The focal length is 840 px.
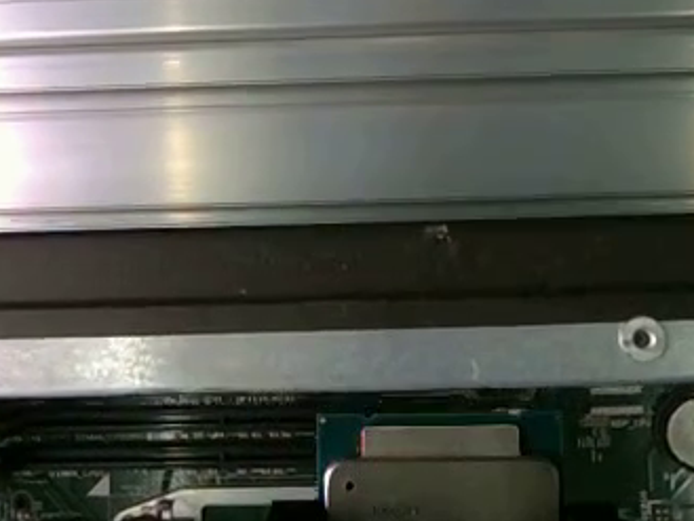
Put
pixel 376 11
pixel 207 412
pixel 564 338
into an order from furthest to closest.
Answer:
pixel 376 11
pixel 207 412
pixel 564 338

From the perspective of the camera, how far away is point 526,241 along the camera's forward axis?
9.1cm

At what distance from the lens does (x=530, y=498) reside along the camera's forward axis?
0.428 ft

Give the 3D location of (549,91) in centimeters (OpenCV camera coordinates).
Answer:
(6.8, -5.7, 27.5)

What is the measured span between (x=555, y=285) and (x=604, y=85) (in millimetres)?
202

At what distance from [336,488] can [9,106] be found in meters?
0.21

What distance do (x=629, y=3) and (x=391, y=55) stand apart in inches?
3.25

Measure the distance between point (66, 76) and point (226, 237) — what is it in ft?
0.71

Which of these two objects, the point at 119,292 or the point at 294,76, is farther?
the point at 294,76

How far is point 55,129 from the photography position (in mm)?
286

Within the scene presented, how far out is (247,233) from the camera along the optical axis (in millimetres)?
93

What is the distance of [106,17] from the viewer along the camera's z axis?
0.28m

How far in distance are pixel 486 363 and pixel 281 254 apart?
0.084 ft

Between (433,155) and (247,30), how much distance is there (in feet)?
0.25

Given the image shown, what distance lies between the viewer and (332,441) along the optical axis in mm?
134

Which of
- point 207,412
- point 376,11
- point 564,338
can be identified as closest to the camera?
point 564,338

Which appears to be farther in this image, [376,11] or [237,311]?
[376,11]

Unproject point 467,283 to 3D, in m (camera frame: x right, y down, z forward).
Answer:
(0.013, 0.002, 0.092)

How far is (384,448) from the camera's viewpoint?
0.13 meters

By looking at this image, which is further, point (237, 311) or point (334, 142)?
point (334, 142)

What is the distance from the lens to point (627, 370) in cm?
9.2

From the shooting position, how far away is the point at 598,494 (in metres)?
0.24

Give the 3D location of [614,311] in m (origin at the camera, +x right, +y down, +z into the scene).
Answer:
(0.030, 0.005, 0.092)
